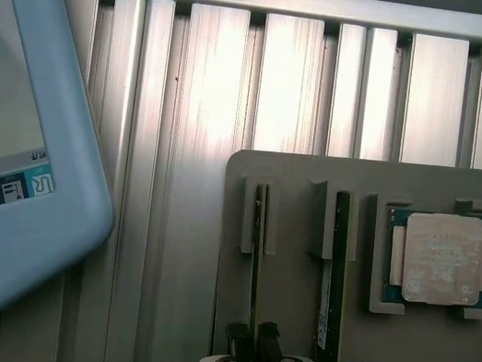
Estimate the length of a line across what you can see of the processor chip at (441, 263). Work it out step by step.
Real size ≈ 4.3 cm
Endpoints: (440, 304), (444, 214)
Size in the image = √((444 − 440)² + (304 − 214)²) = 90 px
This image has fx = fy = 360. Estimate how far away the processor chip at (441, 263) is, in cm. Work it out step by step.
Depth = focal length × real size / size in the image = 360 × 4.3 / 90 = 17.2 cm
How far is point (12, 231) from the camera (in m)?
0.148
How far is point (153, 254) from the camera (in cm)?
18.9
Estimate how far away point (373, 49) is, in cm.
19.3
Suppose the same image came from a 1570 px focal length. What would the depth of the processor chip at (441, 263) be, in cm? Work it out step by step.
Depth = focal length × real size / size in the image = 1570 × 4.3 / 90 = 75.0 cm
